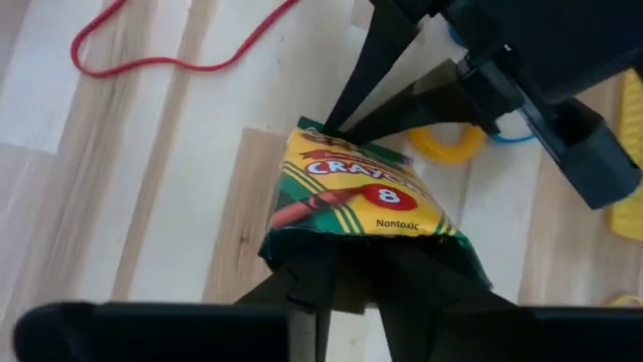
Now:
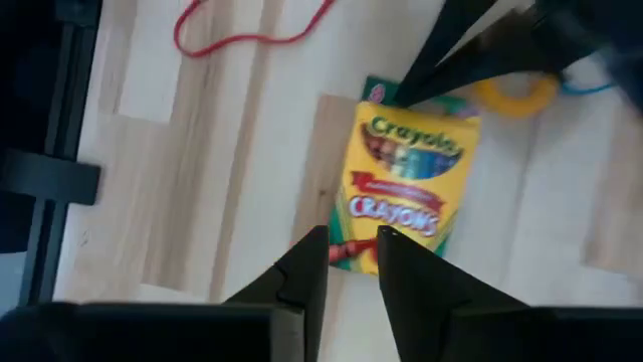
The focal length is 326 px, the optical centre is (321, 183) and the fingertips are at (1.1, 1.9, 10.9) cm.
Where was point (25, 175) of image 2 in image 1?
out of view
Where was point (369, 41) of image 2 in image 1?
[301, 78]
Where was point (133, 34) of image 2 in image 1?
[18, 40]
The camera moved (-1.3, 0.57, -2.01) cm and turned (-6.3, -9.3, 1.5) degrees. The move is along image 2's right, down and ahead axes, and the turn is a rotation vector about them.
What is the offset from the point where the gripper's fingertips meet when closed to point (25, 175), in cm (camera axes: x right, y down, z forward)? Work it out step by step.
Match in image 1: out of view, so can't triangulate
Depth by eye ≈ 19.6 cm
Right of the camera ≈ -18.0 cm
Down from the camera ≈ -0.5 cm
Offset = (right, down, depth) - fingertips = (-18.0, -0.5, 19.6) - (1.1, 1.9, 10.9) = (-19.1, -2.4, 8.7) cm
Between the fingers? no
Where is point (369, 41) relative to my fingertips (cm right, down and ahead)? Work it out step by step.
Match in image 1: (301, 78)
Lens distortion: small
Without the rotation = (301, 78) rotated by (6.3, 9.3, -1.5) degrees = (351, 36)
Parallax in x = 351 - 369 = -18 px
Pixels from centre = 351 - 321 = 30 px
Depth = (focal length × move right - pixels from centre × move ahead) / parallax = (326 × (-1.3) - 30 × (-2.01)) / (-18) = (-423.8 - (-60.3)) / (-18) = -363.5 / (-18) = 20.2 cm
Right of the camera = (x - centre x) × depth / focal length = (369 - 321) × 20.2 / 326 = 3.0 cm
Down from the camera = (y - centre y) × depth / focal length = (41 - 183) × 20.2 / 326 = -8.8 cm
Offset = (right, down, depth) - fingertips = (3.0, -8.8, 20.2) - (1.1, 1.9, 10.9) = (1.9, -10.7, 9.3) cm
Between the fingers? no
